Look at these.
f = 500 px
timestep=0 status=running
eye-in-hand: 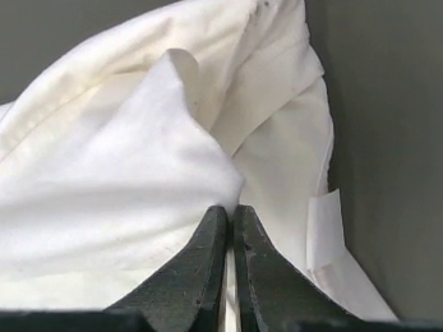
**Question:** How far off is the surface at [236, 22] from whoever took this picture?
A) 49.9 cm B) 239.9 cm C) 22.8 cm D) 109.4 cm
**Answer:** C)

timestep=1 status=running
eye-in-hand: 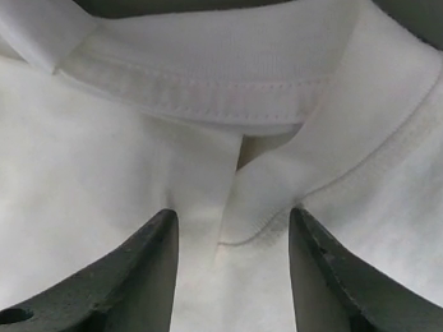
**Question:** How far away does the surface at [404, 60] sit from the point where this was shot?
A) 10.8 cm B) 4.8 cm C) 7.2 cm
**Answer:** A)

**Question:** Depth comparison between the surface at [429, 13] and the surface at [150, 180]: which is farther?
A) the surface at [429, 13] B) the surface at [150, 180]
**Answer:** B)

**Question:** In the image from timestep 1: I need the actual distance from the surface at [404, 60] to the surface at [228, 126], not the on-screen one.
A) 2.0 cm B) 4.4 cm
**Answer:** B)

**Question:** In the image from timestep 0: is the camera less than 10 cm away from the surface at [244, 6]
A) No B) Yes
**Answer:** A)

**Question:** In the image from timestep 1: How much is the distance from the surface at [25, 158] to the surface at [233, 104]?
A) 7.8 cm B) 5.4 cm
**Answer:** A)

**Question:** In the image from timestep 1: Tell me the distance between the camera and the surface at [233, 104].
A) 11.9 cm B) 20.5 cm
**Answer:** A)

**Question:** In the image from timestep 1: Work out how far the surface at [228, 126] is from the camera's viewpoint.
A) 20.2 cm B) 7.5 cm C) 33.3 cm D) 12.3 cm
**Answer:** D)

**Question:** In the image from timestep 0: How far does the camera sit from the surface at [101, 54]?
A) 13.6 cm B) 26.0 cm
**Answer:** B)

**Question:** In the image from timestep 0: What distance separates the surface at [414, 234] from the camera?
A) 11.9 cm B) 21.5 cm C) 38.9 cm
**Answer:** B)

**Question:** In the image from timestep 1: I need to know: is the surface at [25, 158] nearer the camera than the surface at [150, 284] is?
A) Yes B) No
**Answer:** B)

